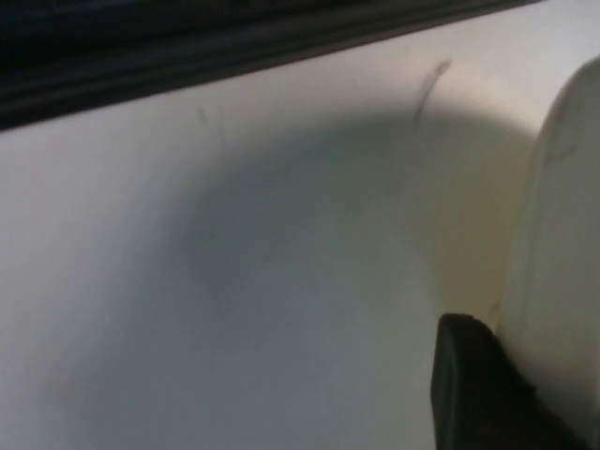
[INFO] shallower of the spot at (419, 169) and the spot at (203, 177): the spot at (203, 177)
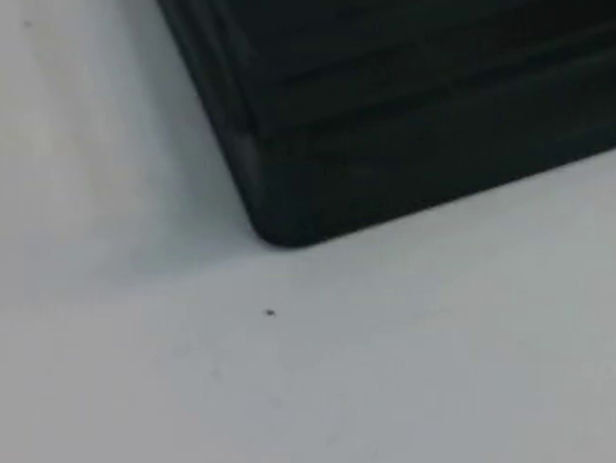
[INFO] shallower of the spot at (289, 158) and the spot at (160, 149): the spot at (289, 158)
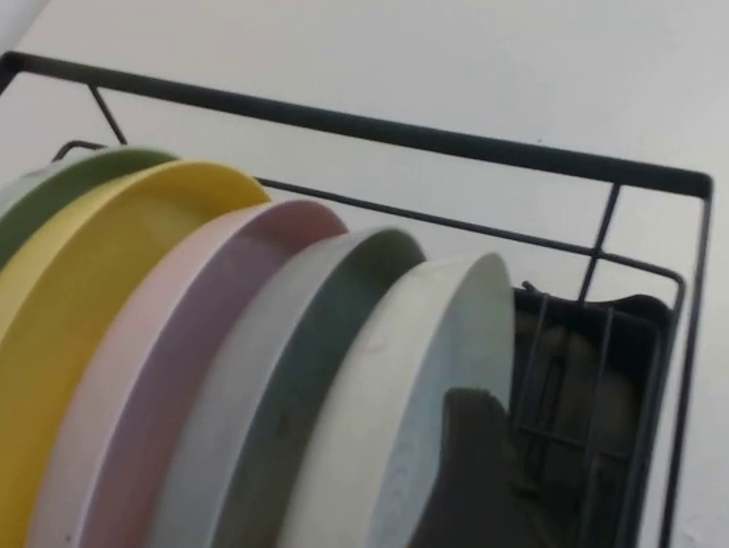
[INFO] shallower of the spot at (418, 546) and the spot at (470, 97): the spot at (418, 546)
